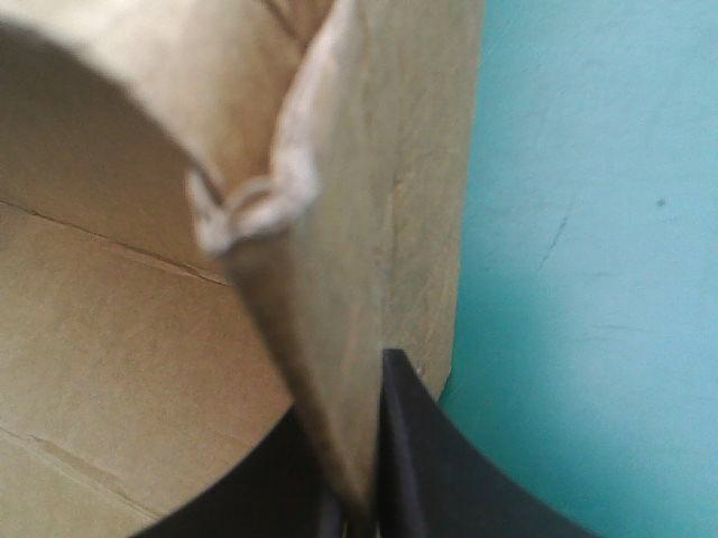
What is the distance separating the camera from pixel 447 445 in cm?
8.1

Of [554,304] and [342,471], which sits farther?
[554,304]

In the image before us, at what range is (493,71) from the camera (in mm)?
266

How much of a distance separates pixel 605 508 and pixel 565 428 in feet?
0.090

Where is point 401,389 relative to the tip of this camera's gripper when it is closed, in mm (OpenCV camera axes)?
(6, -6, -24)

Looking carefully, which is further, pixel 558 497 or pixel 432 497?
pixel 558 497

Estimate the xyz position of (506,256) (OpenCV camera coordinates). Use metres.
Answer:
(0.062, 0.006, 0.233)

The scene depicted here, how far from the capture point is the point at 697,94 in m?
0.228

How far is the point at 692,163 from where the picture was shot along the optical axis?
0.219m

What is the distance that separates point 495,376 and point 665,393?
58 millimetres

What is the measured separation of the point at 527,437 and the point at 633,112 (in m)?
0.140

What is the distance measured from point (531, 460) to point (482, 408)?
0.080ft

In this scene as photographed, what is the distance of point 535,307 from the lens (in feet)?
0.727

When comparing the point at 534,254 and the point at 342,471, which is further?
the point at 534,254

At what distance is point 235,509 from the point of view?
6.4cm

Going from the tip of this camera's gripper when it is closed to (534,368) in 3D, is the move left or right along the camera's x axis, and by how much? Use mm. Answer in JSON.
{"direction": "right", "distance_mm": 67}

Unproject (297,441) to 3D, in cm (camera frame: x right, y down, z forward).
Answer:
(-0.9, 2.9, 8.2)

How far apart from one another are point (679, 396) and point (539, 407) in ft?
0.154

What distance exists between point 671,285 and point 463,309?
0.077 meters

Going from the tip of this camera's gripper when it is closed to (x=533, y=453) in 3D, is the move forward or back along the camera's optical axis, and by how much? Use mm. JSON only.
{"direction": "forward", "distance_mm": 82}

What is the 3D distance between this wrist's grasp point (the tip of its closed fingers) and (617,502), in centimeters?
12.4

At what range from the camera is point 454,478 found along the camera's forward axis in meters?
0.073

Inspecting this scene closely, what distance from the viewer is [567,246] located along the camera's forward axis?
0.740ft

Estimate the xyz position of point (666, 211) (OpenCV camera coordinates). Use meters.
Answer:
(0.120, -0.012, 0.216)

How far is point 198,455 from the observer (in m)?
0.220
